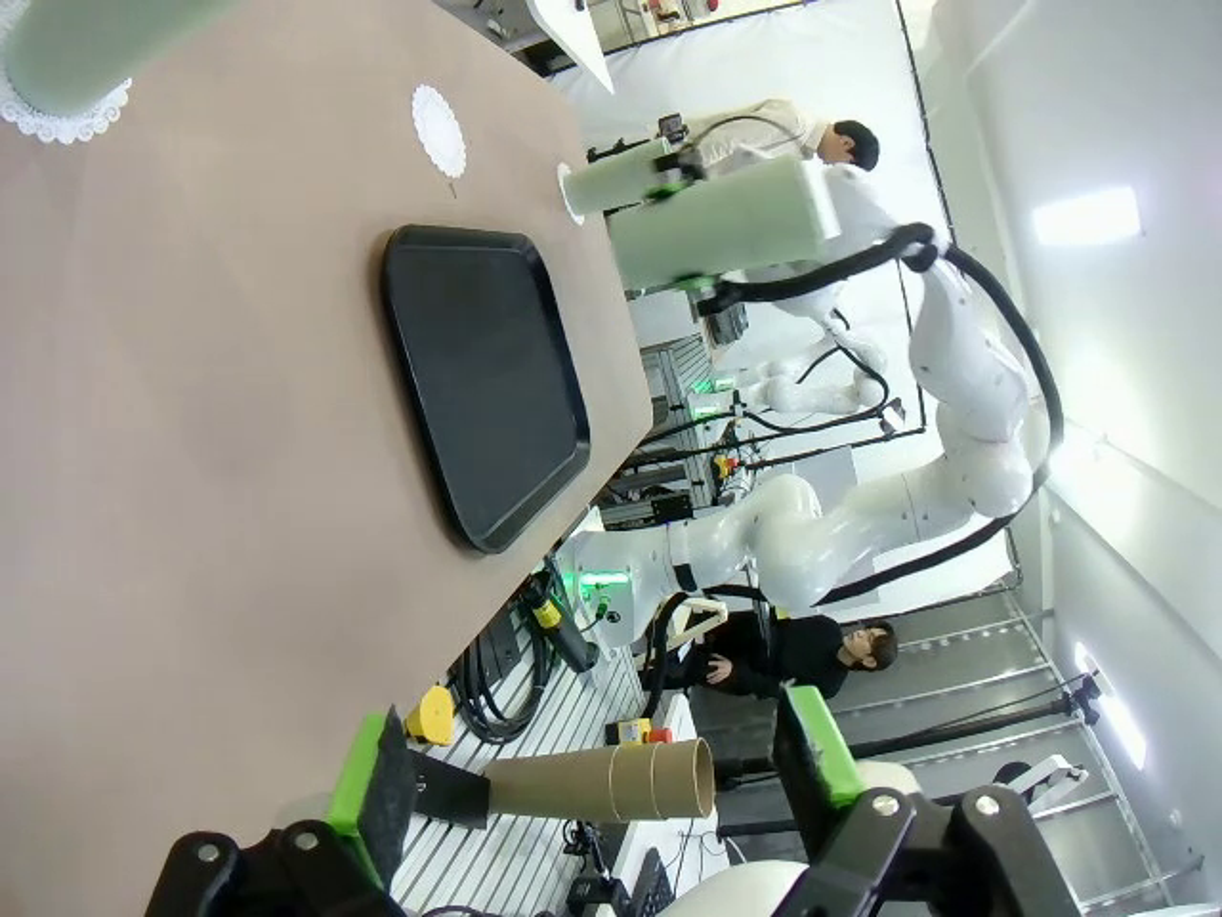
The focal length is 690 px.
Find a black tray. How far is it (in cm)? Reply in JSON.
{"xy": [468, 300], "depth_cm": 59.6}
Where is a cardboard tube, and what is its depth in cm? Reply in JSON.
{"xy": [680, 763], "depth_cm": 64.7}
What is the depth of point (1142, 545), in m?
2.58
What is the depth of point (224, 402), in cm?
30.3
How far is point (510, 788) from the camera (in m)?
0.69
